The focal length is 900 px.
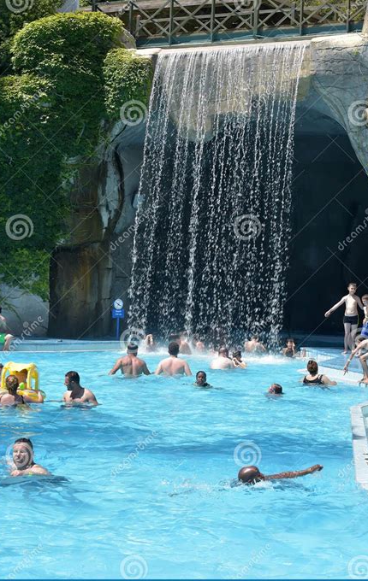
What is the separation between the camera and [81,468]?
10.5 metres

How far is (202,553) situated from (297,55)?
54.7 ft

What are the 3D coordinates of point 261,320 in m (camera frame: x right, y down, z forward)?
(2.40, 0.94, 27.87)

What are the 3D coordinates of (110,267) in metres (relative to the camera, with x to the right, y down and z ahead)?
(-2.10, -0.65, 25.88)

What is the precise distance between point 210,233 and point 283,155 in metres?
3.84

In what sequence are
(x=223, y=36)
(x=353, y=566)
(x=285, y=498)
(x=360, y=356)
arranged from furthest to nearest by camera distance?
(x=223, y=36)
(x=360, y=356)
(x=285, y=498)
(x=353, y=566)

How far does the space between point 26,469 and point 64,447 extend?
7.04 feet

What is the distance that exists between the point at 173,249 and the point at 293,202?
5.25 meters

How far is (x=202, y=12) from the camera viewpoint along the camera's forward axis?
84.8 feet

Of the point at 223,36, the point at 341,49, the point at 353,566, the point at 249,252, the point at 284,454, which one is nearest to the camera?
the point at 353,566

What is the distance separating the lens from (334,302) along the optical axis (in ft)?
100

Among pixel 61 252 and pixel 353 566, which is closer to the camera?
pixel 353 566

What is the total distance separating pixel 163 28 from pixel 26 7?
4140 millimetres

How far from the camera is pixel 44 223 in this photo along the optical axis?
2405cm

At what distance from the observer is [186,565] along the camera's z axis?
286 inches

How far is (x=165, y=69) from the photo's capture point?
2380 cm

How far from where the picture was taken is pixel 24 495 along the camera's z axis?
905 cm

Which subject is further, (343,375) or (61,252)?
(61,252)

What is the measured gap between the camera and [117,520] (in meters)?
8.51

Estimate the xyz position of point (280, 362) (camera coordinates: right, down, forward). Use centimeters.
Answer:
(224, 169, 2093)

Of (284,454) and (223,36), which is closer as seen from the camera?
(284,454)

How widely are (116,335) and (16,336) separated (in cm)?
266

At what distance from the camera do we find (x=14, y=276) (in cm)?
2405
